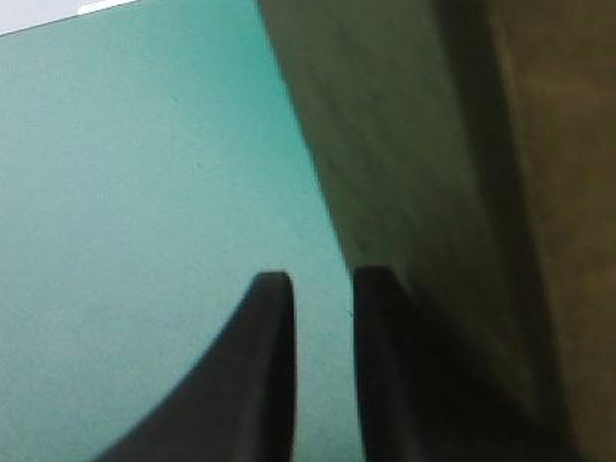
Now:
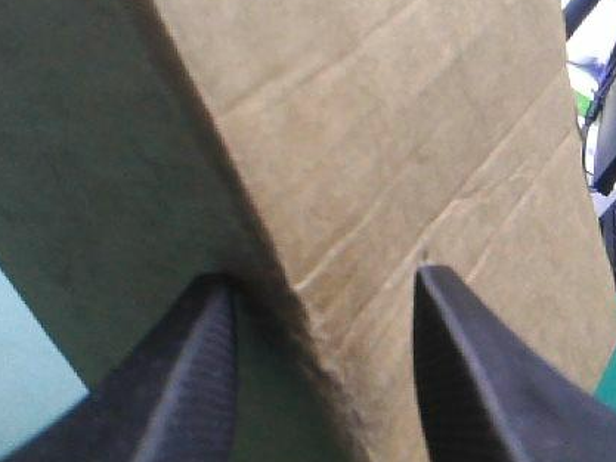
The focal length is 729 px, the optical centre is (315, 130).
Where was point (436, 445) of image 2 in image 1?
on the gripper
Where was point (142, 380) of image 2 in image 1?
on the gripper
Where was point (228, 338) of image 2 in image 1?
on the gripper
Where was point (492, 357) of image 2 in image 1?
on the gripper
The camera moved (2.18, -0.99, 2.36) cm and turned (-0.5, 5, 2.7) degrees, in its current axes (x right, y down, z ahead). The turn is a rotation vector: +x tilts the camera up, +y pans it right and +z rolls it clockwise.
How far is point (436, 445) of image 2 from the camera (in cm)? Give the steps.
Match in image 1: it moves with the camera, so can't triangulate
Depth by eye ≈ 10.3 cm
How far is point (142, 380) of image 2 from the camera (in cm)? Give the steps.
Match in image 1: it moves with the camera, so can't triangulate
Depth by eye ≈ 8.4 cm
